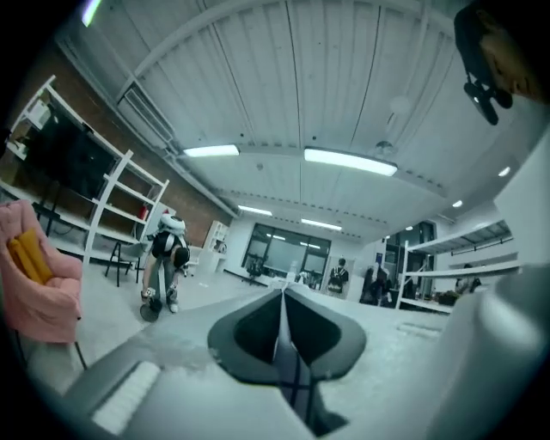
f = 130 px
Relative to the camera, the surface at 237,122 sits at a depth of 157 centimeters.
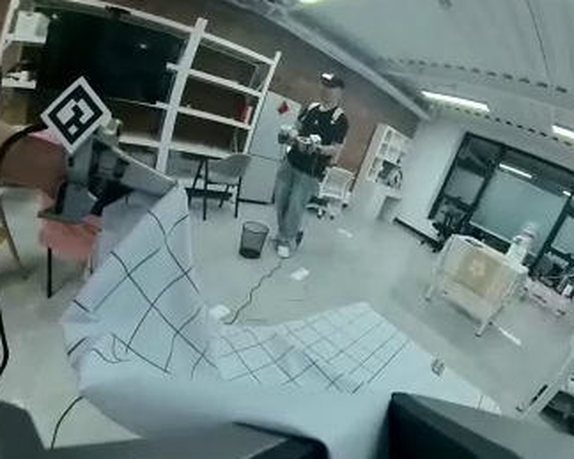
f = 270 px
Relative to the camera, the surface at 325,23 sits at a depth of 356 centimeters.
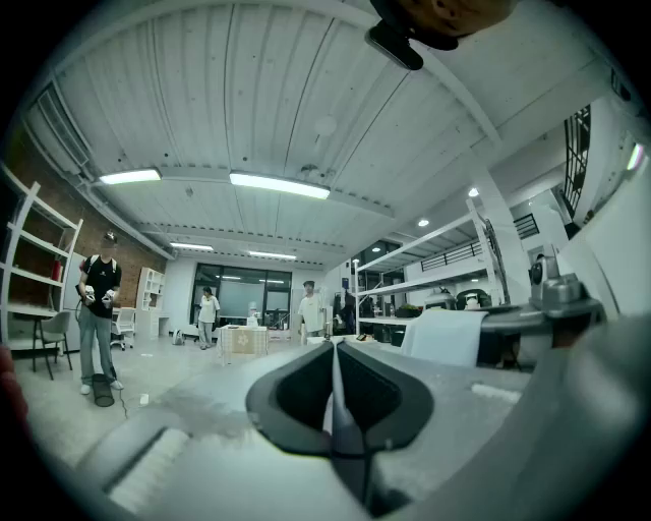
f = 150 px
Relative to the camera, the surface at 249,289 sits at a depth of 454 centimeters.
